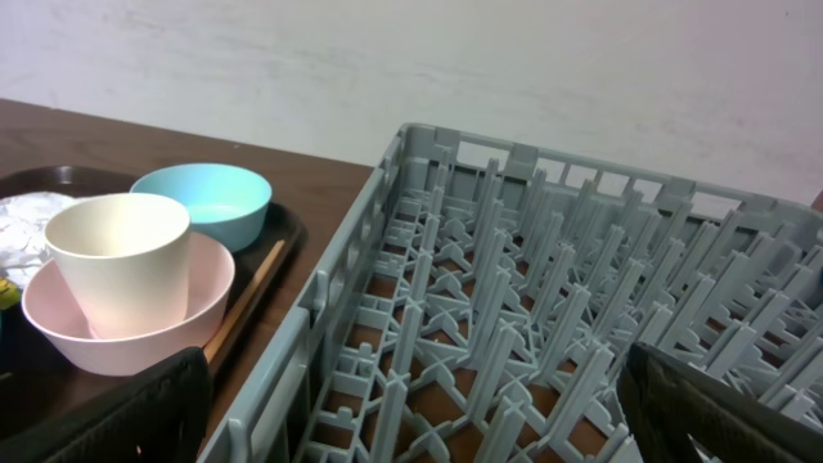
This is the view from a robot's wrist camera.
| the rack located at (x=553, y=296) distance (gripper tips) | 11.5 inches |
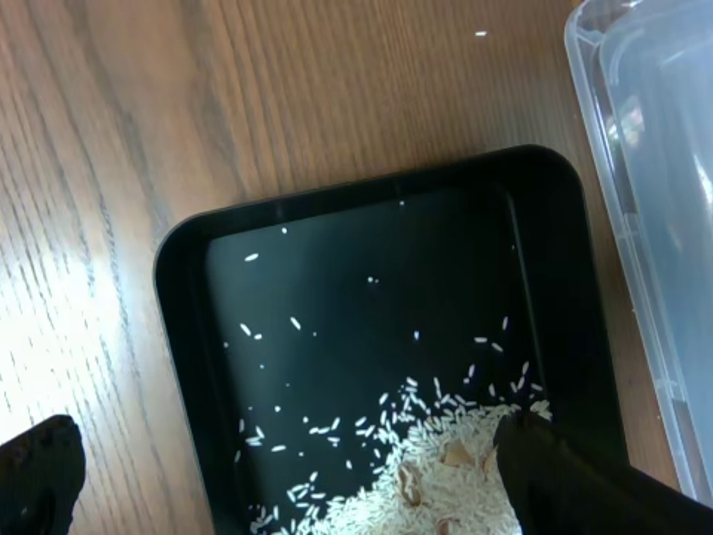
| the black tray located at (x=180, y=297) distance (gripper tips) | 5.3 inches |
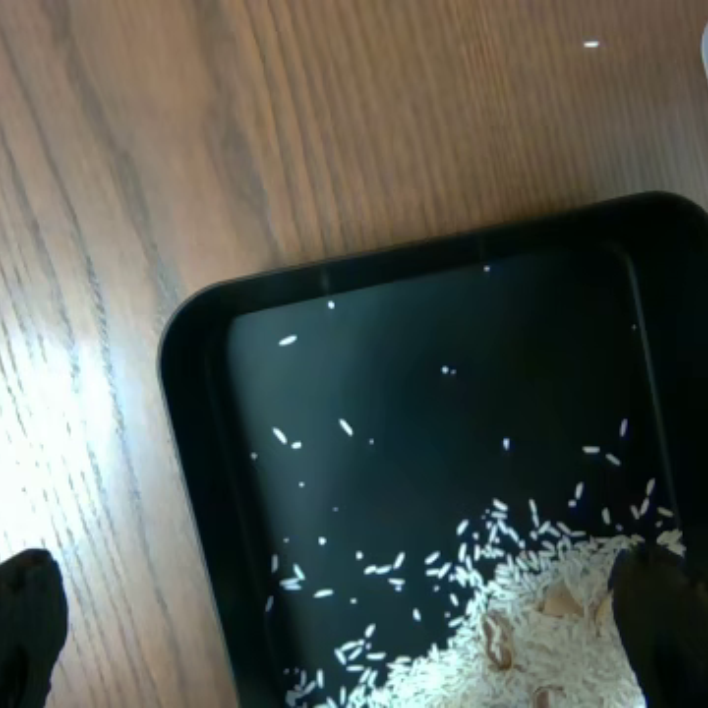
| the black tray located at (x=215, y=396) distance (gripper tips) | 5.6 inches |
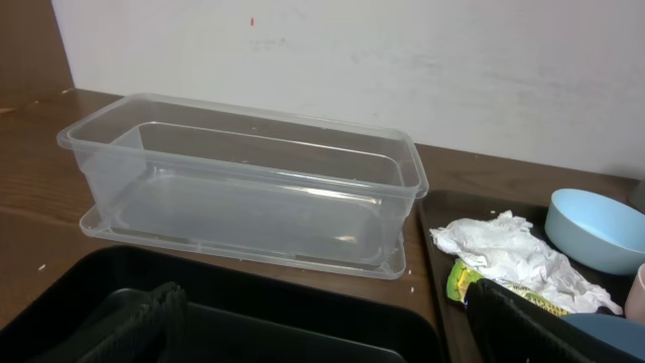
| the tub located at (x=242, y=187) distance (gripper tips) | 8.2 inches |
